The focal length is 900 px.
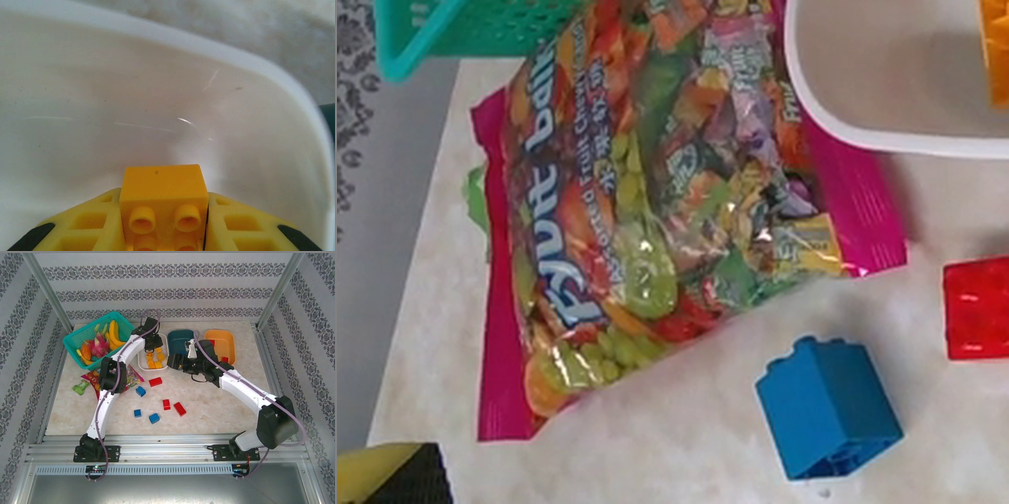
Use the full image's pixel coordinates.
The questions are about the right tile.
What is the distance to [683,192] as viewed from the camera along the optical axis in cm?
37.7

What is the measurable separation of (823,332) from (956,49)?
0.402ft

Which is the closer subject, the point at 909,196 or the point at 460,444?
the point at 909,196

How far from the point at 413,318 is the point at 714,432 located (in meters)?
0.341

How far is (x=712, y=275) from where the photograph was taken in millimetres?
371

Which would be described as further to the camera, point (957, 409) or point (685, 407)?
point (685, 407)

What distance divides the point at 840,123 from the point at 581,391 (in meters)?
0.227

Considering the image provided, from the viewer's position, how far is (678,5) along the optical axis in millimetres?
400

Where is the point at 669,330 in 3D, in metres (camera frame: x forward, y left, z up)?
(0.391, 0.001, -0.033)

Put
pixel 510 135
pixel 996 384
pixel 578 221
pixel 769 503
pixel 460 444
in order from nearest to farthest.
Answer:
pixel 996 384 → pixel 769 503 → pixel 578 221 → pixel 510 135 → pixel 460 444

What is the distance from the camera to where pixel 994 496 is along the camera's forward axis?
0.291m

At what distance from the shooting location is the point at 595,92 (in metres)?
0.417

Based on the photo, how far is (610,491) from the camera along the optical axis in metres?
0.459

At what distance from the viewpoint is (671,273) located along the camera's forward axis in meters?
0.376

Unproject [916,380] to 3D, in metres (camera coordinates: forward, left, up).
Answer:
(0.320, -0.088, -0.046)

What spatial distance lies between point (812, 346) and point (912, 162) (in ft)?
0.259

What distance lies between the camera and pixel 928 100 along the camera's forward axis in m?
0.319
